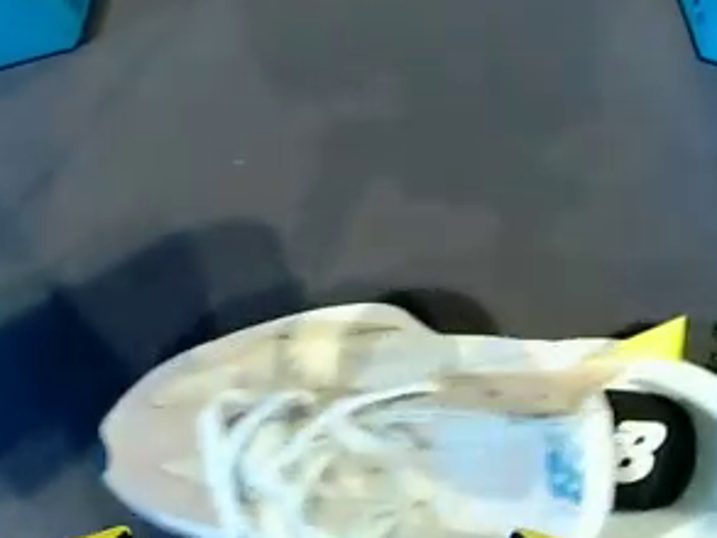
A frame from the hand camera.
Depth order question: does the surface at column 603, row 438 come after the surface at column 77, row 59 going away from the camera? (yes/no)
No.
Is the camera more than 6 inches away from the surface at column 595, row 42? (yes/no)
Yes.
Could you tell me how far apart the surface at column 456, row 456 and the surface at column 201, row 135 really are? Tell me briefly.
Best guess: 8.3 inches.
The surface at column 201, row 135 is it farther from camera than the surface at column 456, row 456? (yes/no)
Yes.
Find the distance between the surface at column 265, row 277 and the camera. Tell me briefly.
Looks like 10.1 inches.
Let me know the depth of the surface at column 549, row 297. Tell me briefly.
The surface at column 549, row 297 sits about 10.0 inches away.
